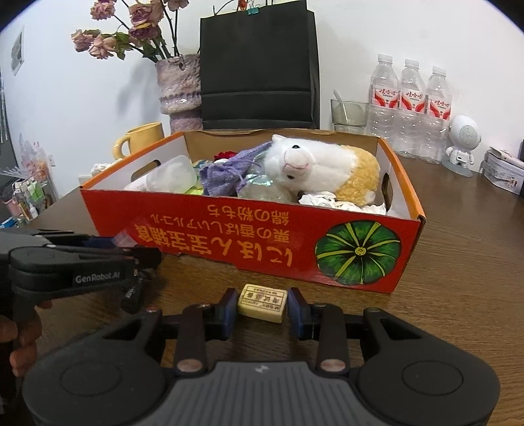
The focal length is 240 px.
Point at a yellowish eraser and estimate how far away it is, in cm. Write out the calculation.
Location: (262, 303)
Edge pixels: (259, 319), (264, 286)
Size in pixels = sqrt((264 - 259)^2 + (319 - 286)^2) = 33 px
Actual size ≈ 2.2 cm
Distance = focal length * actual size / size in pixels = 240 * 2.2 / 33 = 16.0 cm
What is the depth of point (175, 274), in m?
0.20
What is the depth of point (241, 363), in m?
0.06
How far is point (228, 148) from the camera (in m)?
0.38
